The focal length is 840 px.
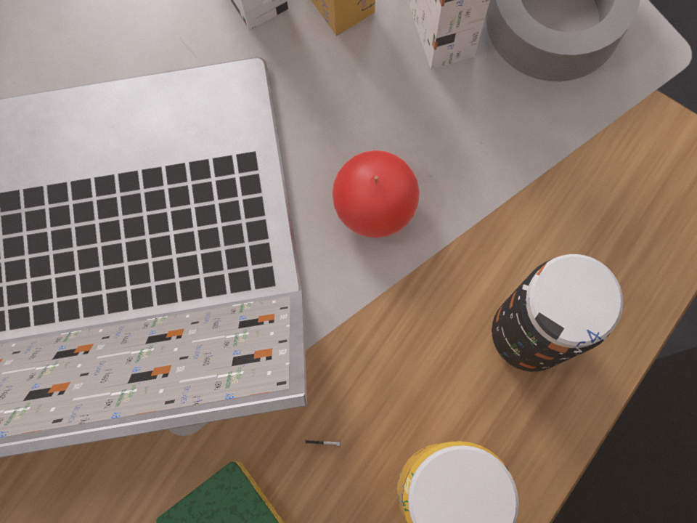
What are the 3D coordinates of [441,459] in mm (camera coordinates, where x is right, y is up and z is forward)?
(56, -119, 506)

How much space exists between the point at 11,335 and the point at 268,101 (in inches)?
10.64

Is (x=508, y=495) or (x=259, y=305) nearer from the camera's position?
(x=508, y=495)

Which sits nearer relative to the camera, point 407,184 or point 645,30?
point 407,184

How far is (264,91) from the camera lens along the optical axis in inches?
26.96

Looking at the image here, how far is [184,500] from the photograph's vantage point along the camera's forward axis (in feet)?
1.962

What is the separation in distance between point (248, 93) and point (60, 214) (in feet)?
0.583

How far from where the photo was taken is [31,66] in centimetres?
70.7

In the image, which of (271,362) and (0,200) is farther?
(0,200)

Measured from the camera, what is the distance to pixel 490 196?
2.211 feet

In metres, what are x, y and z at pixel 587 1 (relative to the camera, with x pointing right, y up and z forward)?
(0.201, 0.218, 0.710)

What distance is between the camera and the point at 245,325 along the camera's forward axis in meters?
0.590

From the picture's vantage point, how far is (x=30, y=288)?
65.3 cm

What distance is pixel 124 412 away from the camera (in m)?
0.484

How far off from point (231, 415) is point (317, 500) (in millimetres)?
183

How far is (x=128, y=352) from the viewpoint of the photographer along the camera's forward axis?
575mm

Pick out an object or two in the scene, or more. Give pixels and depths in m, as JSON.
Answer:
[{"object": "laptop", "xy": [145, 258], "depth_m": 0.655}, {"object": "jar", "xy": [557, 313], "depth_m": 0.503}]

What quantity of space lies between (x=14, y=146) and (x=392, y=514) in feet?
1.359
